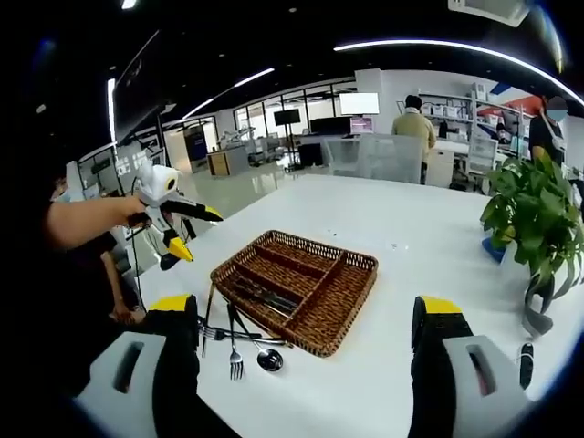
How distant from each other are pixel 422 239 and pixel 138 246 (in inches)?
144.33

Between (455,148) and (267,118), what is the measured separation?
570.7 centimetres

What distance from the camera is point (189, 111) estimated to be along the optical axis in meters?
5.228

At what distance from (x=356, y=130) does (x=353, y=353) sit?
319.6 cm

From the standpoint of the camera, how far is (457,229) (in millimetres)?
566

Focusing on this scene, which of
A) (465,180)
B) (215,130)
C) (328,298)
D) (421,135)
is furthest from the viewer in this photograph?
(215,130)

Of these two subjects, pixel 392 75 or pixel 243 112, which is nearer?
pixel 392 75

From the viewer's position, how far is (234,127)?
20.592 feet

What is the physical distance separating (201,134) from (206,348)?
7.146m

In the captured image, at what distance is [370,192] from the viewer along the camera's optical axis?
933 millimetres

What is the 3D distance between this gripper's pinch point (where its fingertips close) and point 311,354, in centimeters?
25.7

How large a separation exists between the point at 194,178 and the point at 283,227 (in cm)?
622.2

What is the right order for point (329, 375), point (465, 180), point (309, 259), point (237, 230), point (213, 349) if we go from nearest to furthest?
1. point (329, 375)
2. point (213, 349)
3. point (309, 259)
4. point (237, 230)
5. point (465, 180)

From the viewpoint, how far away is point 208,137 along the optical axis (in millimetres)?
6034

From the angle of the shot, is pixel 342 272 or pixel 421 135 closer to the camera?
pixel 342 272

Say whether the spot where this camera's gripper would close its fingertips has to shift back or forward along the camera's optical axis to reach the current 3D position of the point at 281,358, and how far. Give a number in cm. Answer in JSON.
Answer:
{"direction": "forward", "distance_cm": 13.9}

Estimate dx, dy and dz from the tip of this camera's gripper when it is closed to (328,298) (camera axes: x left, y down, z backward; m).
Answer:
(-0.045, 0.137, -0.271)

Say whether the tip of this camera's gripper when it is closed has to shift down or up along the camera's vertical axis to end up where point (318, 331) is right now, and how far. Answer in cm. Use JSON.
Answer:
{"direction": "down", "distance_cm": 17.7}

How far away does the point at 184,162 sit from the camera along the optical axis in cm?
579.5

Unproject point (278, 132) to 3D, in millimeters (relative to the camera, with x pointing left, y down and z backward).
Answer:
(807, -2674, -6030)

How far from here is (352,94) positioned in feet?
8.400

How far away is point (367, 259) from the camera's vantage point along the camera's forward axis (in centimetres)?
44.8

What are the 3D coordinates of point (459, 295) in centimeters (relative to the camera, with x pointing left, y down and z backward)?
(-37.8, 19.9, -32.0)

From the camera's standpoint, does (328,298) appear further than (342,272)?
No

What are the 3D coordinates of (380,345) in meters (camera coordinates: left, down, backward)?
(-0.143, 0.246, -0.276)

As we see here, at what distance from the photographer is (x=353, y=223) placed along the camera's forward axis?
2.348 ft

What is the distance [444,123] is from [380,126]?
1801mm
